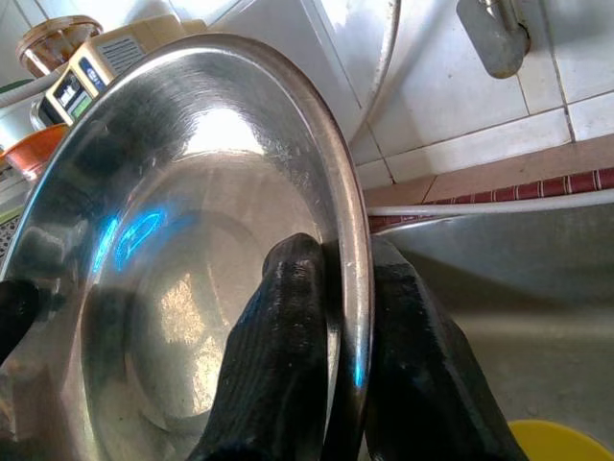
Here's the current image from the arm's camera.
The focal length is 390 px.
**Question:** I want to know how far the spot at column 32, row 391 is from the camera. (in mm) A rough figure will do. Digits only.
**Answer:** 163

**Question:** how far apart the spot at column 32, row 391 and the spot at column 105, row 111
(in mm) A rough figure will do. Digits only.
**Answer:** 121

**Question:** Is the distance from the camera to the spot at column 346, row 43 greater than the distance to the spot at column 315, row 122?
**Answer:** Yes.

